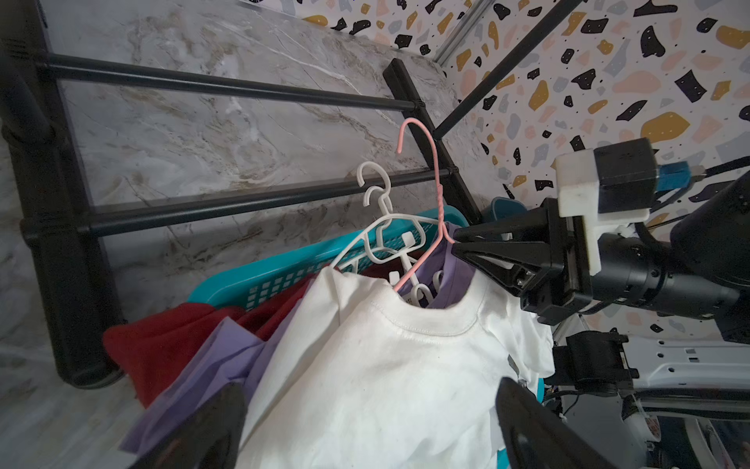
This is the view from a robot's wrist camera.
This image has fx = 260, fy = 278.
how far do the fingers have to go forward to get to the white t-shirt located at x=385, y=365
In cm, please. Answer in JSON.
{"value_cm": 7.0}
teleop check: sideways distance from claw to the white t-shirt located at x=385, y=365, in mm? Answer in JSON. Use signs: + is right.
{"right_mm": 11}
